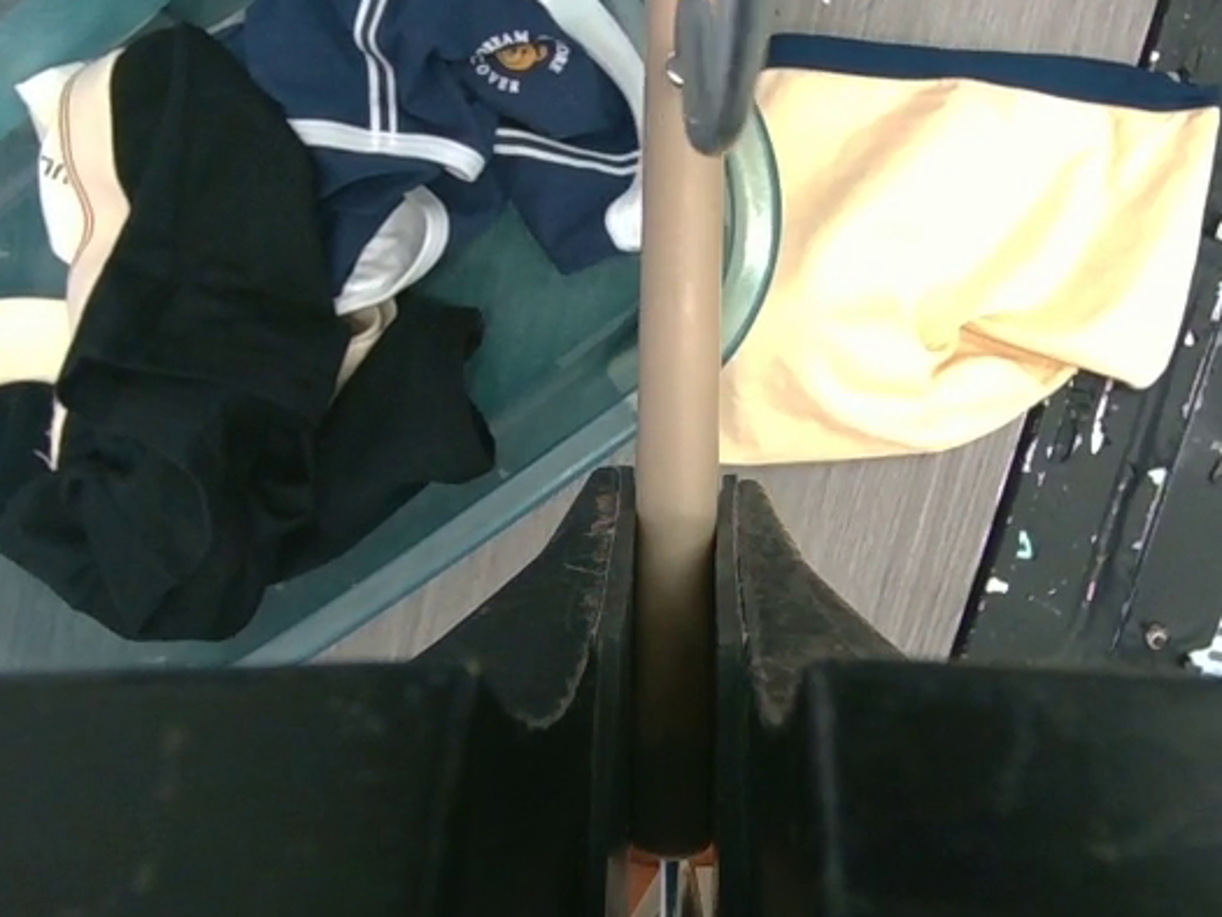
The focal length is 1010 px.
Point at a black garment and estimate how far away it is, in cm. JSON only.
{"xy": [226, 478], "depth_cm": 32.6}
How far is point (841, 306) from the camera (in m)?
0.373
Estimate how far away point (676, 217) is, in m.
0.120
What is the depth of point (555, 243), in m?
0.383
